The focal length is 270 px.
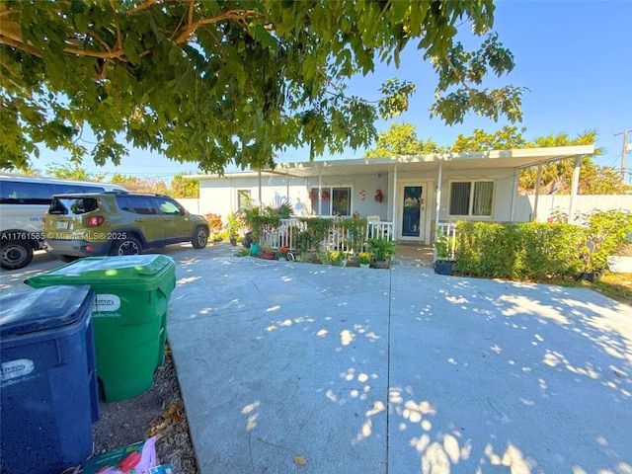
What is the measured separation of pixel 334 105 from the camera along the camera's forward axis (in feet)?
13.6

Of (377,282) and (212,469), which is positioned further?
(377,282)

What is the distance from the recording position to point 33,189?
6770 mm

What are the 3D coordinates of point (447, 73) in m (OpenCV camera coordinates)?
(2.03, -2.51, 4.17)

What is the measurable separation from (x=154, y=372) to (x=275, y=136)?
2.74 m

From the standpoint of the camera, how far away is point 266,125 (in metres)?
2.42

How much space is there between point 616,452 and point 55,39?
473 centimetres

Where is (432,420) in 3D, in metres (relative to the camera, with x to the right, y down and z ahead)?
(0.85, 1.33, 1.97)

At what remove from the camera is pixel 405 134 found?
23.3 meters

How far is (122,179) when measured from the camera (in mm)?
27156

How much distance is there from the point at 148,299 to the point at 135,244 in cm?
566

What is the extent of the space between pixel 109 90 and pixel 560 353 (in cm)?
577

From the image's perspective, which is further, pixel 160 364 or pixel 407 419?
pixel 160 364

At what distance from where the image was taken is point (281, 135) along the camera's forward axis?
3090mm

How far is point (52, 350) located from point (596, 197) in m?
12.9

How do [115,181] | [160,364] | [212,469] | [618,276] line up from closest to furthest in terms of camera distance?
[212,469] < [160,364] < [618,276] < [115,181]

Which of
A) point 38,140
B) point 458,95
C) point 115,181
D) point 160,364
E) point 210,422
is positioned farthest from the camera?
point 115,181

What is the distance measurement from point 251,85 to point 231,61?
388mm

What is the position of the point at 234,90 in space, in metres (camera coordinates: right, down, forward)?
(-0.73, -1.31, 2.42)

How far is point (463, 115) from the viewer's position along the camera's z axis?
4574 millimetres

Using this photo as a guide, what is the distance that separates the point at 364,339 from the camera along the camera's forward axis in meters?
3.14

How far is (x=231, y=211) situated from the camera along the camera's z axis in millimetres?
12273

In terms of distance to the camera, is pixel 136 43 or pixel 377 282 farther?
pixel 377 282
